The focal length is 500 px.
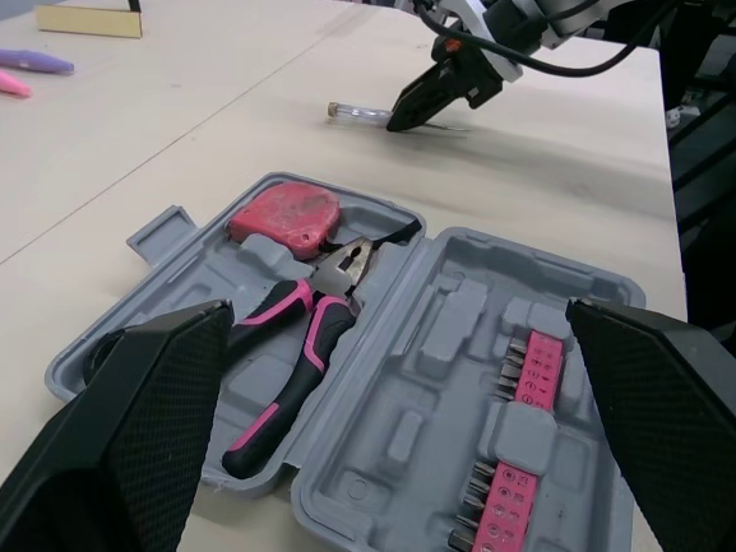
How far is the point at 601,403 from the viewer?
0.091 m

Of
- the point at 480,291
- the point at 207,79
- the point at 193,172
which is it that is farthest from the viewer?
the point at 207,79

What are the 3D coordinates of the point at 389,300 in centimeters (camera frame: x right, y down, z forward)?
(1.1, 1.3, 27.1)

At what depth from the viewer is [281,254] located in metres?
0.294

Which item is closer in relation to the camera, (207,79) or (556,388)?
(556,388)

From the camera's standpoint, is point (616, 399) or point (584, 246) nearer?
point (616, 399)

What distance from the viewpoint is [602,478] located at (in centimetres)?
20.6

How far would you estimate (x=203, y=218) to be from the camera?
0.340 metres

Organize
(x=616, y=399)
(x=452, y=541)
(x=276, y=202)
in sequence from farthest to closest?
(x=276, y=202)
(x=452, y=541)
(x=616, y=399)

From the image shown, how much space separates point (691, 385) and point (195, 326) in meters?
0.073

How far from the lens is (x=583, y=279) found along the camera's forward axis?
0.940 ft

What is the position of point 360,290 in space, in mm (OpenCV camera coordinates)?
(-5, 7, 277)

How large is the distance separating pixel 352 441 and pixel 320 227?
138 mm

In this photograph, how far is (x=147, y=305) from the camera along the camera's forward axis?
0.860 feet

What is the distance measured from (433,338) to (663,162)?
0.970 ft

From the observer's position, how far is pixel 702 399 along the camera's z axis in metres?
0.064

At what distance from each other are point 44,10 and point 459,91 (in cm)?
55.5

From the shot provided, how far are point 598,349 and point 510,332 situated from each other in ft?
0.565

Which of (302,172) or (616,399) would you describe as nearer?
(616,399)

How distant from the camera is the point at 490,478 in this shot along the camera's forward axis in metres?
0.203

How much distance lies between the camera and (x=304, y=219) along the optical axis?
0.310 metres

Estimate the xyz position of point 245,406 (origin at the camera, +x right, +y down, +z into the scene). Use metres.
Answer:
(-0.055, 0.058, 0.225)
